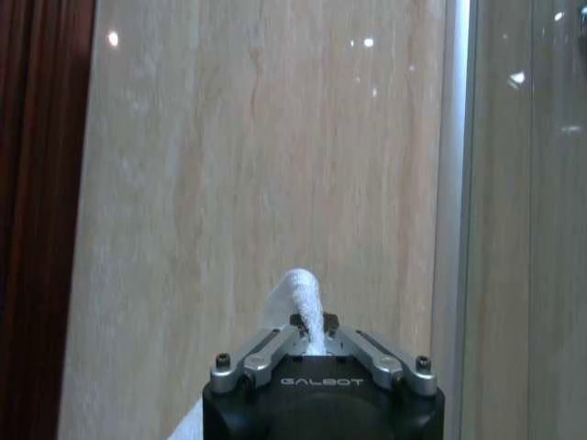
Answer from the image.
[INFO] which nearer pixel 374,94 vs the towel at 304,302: The towel at 304,302
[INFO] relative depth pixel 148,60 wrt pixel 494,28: -0.205 meters
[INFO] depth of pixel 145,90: 0.280 meters
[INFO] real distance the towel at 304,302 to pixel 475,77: 0.512 meters
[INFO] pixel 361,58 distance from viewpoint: 0.426 meters
